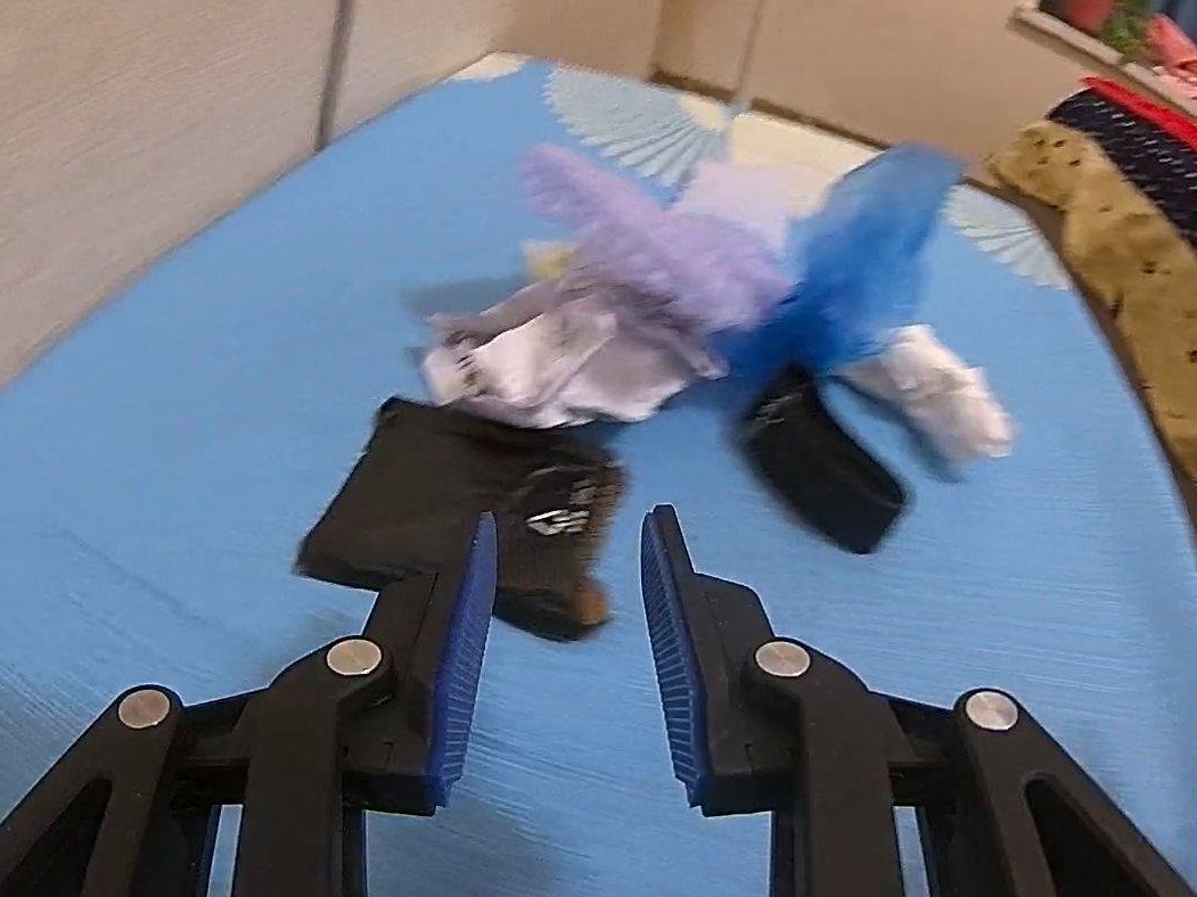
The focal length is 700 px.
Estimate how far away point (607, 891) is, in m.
0.119
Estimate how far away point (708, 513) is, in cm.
21.2
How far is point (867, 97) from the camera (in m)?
1.361
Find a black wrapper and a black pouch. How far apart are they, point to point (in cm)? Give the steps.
Black wrapper: at (447, 507), depth ≈ 19.5 cm
Black pouch: at (822, 467), depth ≈ 21.1 cm
Gap in the image plane ≈ 11.5 cm
Depth gap = 21.1 - 19.5 = 1.6 cm
Straight-line distance = √(gap in the image plane² + depth gap²) = √(11.5² + 1.6²) = 11.6 cm
